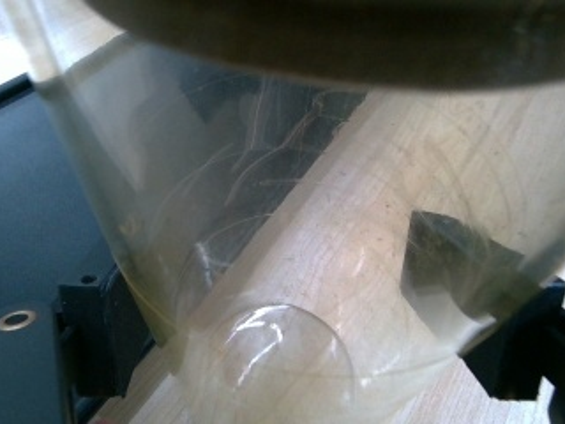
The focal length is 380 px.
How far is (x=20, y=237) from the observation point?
16.5cm

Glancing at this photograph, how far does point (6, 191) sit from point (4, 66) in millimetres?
147

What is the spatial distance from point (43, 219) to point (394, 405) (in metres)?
0.165

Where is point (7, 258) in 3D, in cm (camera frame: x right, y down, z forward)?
(-11.9, 2.0, 15.7)

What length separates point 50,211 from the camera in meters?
0.175

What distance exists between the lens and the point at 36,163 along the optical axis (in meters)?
0.197

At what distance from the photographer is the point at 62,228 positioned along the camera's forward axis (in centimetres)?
16.9

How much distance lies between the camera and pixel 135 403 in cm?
13.2

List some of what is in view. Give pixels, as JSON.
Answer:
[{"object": "clear glass jar", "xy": [304, 257]}]

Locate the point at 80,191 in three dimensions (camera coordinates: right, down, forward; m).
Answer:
(-0.102, -0.010, 0.185)

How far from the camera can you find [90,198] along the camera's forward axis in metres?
0.187

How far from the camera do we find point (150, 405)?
0.129 m

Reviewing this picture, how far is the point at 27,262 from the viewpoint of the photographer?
156mm
